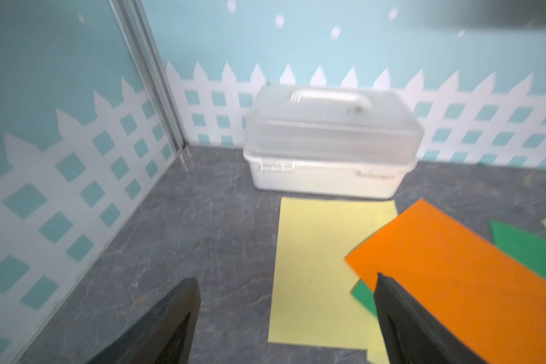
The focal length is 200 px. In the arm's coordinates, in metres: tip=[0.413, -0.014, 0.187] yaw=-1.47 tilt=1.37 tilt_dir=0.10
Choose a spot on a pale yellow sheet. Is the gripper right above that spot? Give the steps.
Pale yellow sheet: pixel (318, 315)
Spot straight below the gripper: below the picture
Offset right in the picture ≈ 0.039 m
Offset up in the picture ≈ 0.045 m
Picture right, in the arm's axes = (cos(yaw), sin(yaw)) = (cos(-1.47), sin(-1.47)) = (0.101, -0.995)
Picture up, in the arm's axes = (-sin(yaw), cos(yaw)) = (0.995, 0.101)
Move = offset right × picture right + offset up × picture up = 0.039 × (0.101, -0.995) + 0.045 × (0.995, 0.101) = (0.049, -0.034) m
Target = tip + move = (0.413, -0.014) + (0.049, -0.034) = (0.462, -0.048) m
Length of the move = √(0.049² + (-0.034)²) = 0.060 m
Lined up (within 0.02 m)? 0.060 ≥ 0.02, so no
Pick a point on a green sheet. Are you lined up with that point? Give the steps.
Green sheet: pixel (510, 239)
Spot straight below the gripper: below the picture
Offset right in the picture ≈ 0.331 m
Offset up in the picture ≈ 0.134 m
Picture right, in the arm's axes = (cos(yaw), sin(yaw)) = (cos(-1.47), sin(-1.47)) = (0.101, -0.995)
Picture up, in the arm's axes = (-sin(yaw), cos(yaw)) = (0.995, 0.101)
Move = offset right × picture right + offset up × picture up = 0.331 × (0.101, -0.995) + 0.134 × (0.995, 0.101) = (0.167, -0.316) m
Target = tip + move = (0.413, -0.014) + (0.167, -0.316) = (0.580, -0.330) m
Length of the move = √(0.167² + (-0.316)²) = 0.357 m
Lined up (within 0.02 m)? 0.357 ≥ 0.02, so no
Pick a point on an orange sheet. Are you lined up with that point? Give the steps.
Orange sheet: pixel (483, 294)
Spot straight below the gripper: below the picture
Offset right in the picture ≈ 0.240 m
Offset up in the picture ≈ 0.064 m
Picture right, in the arm's axes = (cos(yaw), sin(yaw)) = (cos(-1.47), sin(-1.47)) = (0.101, -0.995)
Picture up, in the arm's axes = (-sin(yaw), cos(yaw)) = (0.995, 0.101)
Move = offset right × picture right + offset up × picture up = 0.240 × (0.101, -0.995) + 0.064 × (0.995, 0.101) = (0.088, -0.232) m
Target = tip + move = (0.413, -0.014) + (0.088, -0.232) = (0.501, -0.246) m
Length of the move = √(0.088² + (-0.232)²) = 0.248 m
Lined up (within 0.02 m)? 0.248 ≥ 0.02, so no
